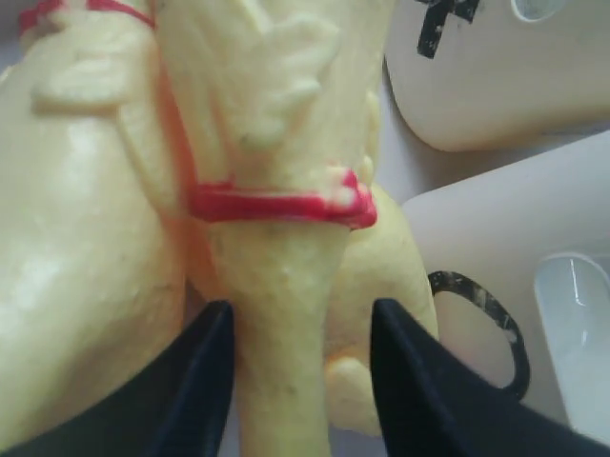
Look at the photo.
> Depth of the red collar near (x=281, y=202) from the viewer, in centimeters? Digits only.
10.4
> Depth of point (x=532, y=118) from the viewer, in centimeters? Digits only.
26.2
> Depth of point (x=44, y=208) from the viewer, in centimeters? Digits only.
10.8
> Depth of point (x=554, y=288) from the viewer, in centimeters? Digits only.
19.1
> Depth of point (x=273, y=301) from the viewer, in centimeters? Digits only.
11.1
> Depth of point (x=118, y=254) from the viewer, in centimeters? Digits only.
11.4
